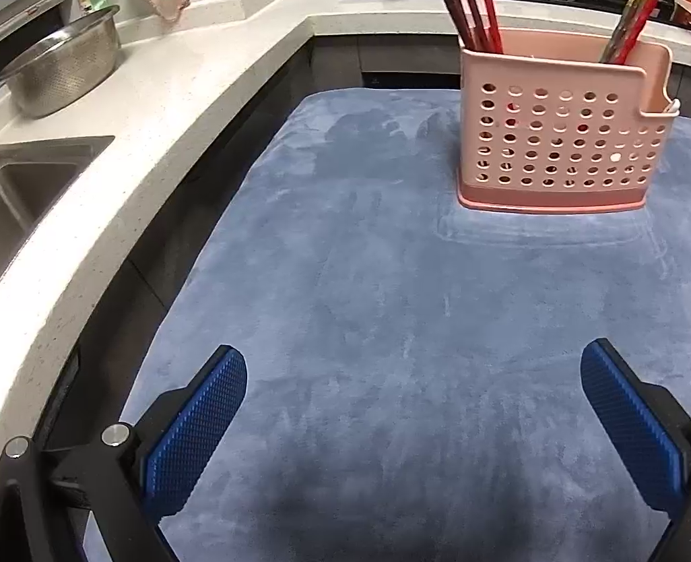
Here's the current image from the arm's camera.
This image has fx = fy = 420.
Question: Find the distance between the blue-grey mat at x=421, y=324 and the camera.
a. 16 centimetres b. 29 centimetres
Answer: b

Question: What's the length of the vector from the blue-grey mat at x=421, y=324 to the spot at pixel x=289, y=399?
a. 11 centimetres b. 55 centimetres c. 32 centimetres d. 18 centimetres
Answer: a

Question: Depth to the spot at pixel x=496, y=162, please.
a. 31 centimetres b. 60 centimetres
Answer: a

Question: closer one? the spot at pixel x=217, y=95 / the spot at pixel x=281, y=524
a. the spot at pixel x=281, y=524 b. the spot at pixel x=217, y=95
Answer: a

